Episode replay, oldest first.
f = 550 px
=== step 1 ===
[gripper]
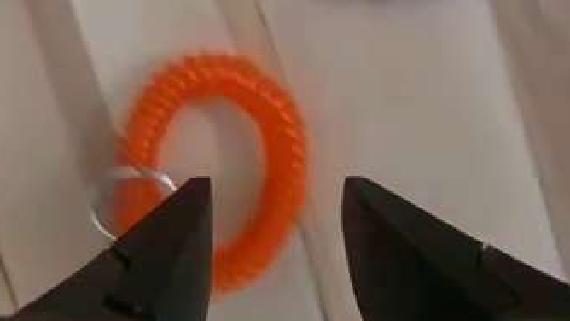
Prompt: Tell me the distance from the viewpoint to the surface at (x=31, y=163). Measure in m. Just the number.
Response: 0.144

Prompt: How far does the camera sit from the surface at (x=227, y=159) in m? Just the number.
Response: 0.133

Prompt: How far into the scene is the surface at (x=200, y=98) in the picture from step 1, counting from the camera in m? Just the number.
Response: 0.128

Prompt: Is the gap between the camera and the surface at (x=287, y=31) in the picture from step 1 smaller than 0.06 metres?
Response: no

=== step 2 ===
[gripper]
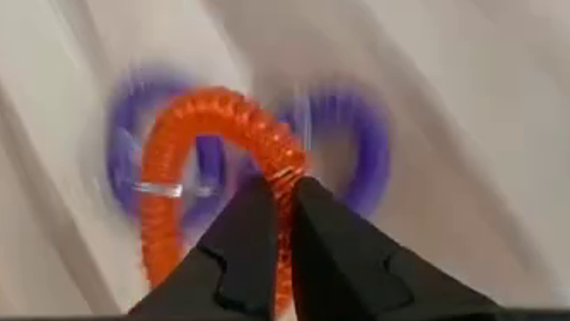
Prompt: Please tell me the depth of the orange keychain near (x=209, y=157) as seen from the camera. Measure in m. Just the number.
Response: 0.186

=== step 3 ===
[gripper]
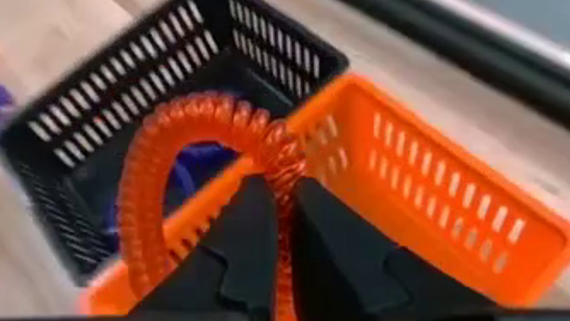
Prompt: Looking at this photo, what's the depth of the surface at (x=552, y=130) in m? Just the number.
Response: 0.278

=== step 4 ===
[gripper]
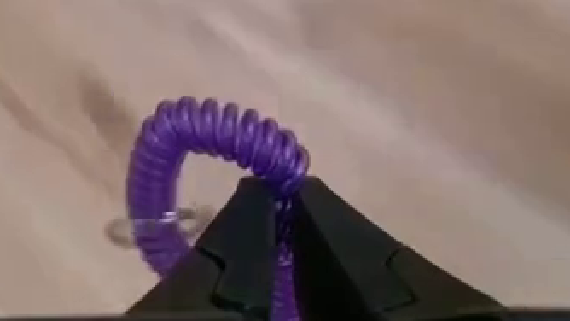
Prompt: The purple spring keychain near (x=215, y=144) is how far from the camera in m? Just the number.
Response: 0.110

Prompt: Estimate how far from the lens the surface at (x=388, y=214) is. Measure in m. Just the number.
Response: 0.198

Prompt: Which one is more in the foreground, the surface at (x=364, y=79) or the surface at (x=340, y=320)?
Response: surface at (x=340, y=320)

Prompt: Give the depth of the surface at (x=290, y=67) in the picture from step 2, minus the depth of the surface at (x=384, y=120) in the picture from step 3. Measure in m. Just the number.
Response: -0.056

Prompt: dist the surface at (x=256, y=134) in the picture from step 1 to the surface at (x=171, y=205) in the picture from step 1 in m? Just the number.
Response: 0.043

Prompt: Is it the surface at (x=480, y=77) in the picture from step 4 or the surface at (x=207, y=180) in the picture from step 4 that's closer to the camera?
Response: surface at (x=480, y=77) in the picture from step 4

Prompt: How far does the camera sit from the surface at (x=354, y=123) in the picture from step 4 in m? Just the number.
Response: 0.201

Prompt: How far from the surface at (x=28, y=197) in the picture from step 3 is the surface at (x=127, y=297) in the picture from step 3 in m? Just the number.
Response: 0.074

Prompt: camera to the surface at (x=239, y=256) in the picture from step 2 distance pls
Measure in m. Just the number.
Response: 0.073

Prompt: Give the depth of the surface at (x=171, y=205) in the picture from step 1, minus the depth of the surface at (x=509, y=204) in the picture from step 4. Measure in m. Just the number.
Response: -0.093

